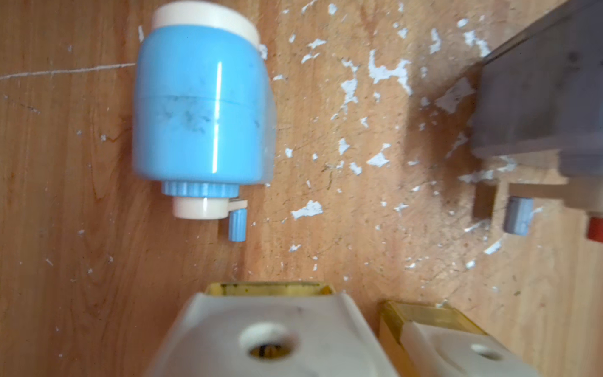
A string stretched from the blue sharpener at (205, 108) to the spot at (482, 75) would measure 164 millimeters.
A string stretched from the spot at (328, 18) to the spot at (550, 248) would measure 190 millimeters.
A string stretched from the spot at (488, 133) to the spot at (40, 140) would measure 285 millimeters.
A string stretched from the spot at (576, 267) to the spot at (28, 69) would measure 378 millimeters.
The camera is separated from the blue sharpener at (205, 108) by 103 millimeters.
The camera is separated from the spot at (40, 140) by 183 millimeters.
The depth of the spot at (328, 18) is 187 millimeters.
